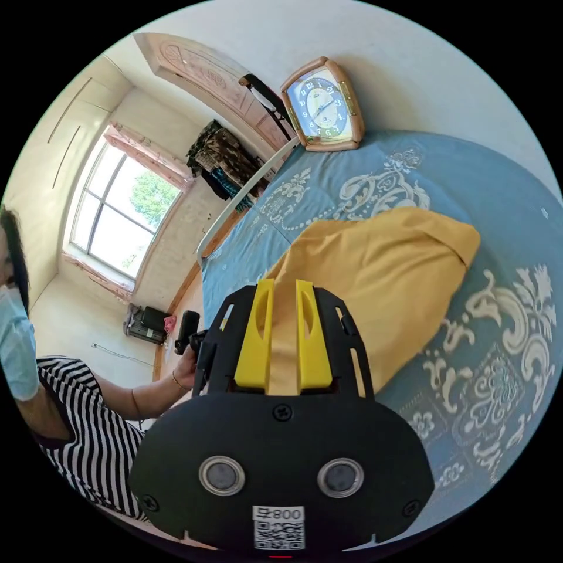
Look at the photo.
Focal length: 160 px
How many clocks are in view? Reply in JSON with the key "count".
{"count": 1}
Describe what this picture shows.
A black gripper with yellow fingers is held over a folded yellow cloth on a blue patterned bed, with a clock at the far end and a person in a face mask at the left.
Are the camera and the spot at x=199, y=185 less than 1 m apart? True or false?
False.
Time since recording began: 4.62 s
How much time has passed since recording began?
4.62 s
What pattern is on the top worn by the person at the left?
Black and white stripes
Which would the camera see as farther away: the spot at x=321, y=217 or the spot at x=155, y=308?
The spot at x=155, y=308.
